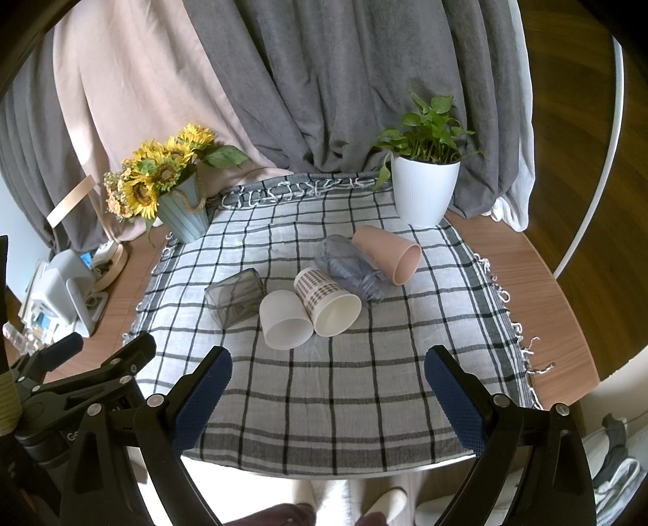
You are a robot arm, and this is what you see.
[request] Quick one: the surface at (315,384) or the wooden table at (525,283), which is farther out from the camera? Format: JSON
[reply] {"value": "wooden table at (525,283)"}
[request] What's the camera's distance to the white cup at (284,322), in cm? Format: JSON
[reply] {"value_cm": 30.3}
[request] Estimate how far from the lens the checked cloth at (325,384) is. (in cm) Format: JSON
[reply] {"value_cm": 30.4}
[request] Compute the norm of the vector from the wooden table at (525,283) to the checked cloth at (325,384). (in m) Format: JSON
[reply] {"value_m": 0.405}
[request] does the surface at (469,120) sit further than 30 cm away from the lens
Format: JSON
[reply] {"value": true}
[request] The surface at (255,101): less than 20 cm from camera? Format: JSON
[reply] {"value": false}
